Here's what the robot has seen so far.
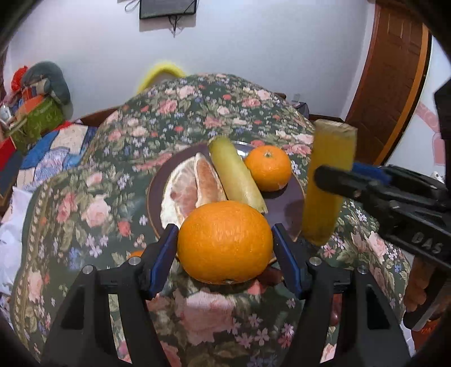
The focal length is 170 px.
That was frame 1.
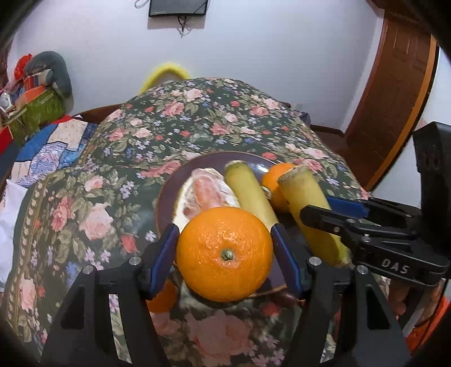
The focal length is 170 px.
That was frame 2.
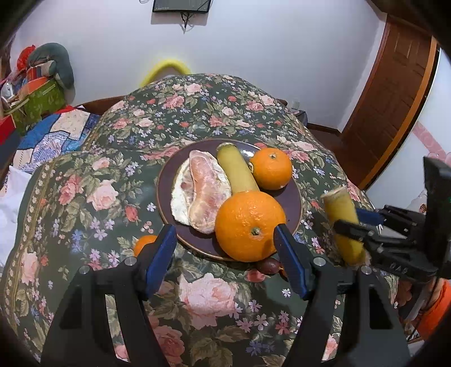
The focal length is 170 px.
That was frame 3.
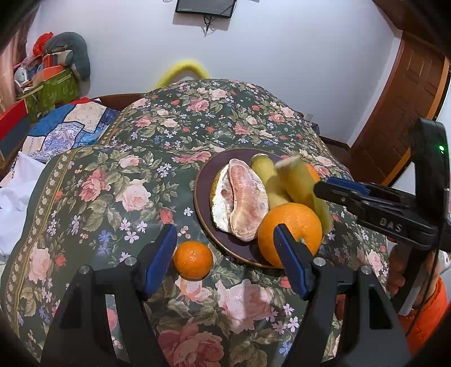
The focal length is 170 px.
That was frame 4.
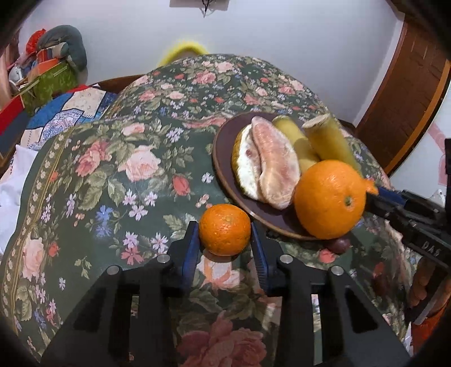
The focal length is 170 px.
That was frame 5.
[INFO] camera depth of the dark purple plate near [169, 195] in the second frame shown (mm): 188
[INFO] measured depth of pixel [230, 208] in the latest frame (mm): 118
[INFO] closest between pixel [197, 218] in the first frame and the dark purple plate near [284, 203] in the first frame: pixel [197, 218] in the first frame
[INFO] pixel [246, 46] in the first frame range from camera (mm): 1071
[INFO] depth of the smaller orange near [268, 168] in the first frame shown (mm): 198
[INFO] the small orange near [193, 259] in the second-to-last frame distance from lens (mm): 139
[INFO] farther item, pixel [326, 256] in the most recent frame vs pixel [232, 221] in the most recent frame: pixel [326, 256] in the most recent frame
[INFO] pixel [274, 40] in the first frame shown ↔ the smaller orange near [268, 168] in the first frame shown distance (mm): 1488
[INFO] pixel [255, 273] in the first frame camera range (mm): 92
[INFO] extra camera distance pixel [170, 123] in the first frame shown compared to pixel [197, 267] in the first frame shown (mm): 324
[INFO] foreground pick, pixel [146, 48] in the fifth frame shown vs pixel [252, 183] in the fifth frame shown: pixel [252, 183] in the fifth frame shown
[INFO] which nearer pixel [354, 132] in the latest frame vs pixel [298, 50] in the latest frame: pixel [298, 50] in the latest frame
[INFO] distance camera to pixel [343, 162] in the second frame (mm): 360
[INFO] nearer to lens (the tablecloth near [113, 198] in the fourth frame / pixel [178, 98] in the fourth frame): tablecloth near [113, 198] in the fourth frame
